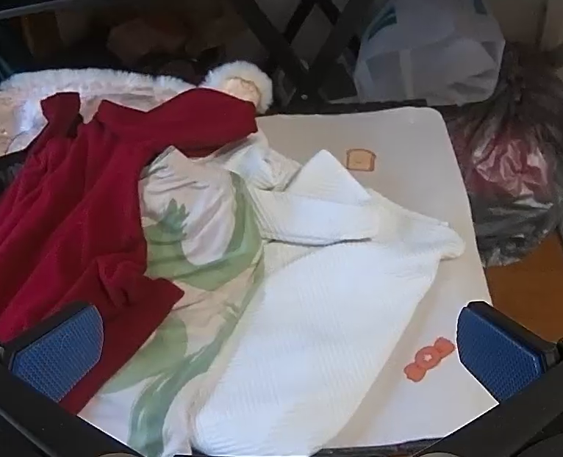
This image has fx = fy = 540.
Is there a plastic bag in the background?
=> Yes, there is.
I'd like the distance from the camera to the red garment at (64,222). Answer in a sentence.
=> Seen from the camera, the red garment at (64,222) lies at a depth of 60.7 cm.
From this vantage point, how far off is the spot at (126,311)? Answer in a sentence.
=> The spot at (126,311) is at a depth of 55.0 cm.
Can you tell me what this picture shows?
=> Several pieces of clothing or cloth, in red, white and a green-patterned print, lie on a pale padded surface between two blue-padded gripper fingers, with plastic bags behind.
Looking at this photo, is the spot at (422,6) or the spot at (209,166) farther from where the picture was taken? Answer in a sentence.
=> Comparing the spot at (422,6) with the spot at (209,166), the object at greater depth is the spot at (422,6).
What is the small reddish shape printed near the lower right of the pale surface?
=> A wrapped candy design
